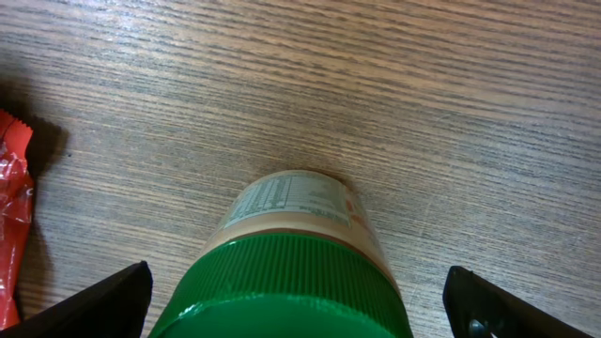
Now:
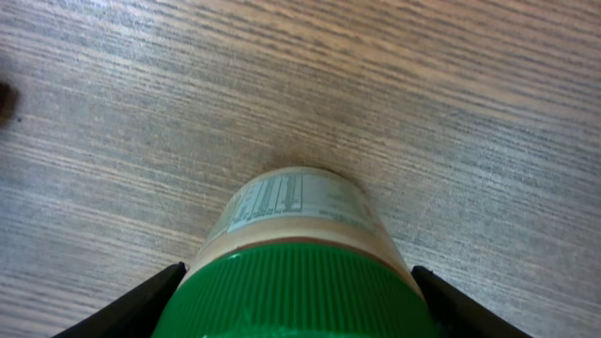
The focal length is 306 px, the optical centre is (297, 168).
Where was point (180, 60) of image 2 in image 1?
[199, 92]
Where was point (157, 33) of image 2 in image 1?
[178, 71]
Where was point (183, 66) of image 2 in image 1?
[202, 97]
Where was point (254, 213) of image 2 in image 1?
moved
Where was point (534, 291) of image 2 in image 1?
[543, 275]
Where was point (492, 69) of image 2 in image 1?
[478, 74]
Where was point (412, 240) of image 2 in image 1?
[420, 235]
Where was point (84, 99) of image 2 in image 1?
[120, 133]
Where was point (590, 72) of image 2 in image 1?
[571, 68]
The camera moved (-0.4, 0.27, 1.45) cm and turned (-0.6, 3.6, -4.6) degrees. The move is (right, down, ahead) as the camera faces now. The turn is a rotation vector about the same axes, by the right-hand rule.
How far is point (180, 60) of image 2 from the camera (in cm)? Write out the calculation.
Match in image 1: (199, 92)
Lens distortion: small
With the camera's turn undone = (199, 92) rotated by (0.6, -3.6, 4.6) degrees = (184, 78)
Disparity in y = 78 - 60 = 18 px
Pixels from centre = 78 - 168 = -90 px
Depth = (focal length · move down - pixels from centre · move ahead) / disparity = (306 · 0.27 - (-90) · 1.45) / 18 = (82.62 - (-130.5)) / 18 = 213.12 / 18 = 11.8 cm
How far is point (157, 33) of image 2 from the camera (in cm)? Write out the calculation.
Match in image 1: (178, 71)
Lens distortion: small
With the camera's turn undone = (178, 71) rotated by (0.6, -3.6, 4.6) degrees = (163, 55)
Disparity in y = 55 - 33 = 22 px
Pixels from centre = 55 - 168 = -113 px
Depth = (focal length · move down - pixels from centre · move ahead) / disparity = (306 · 0.27 - (-113) · 1.45) / 22 = (82.62 - (-163.85)) / 22 = 246.47 / 22 = 11.2 cm
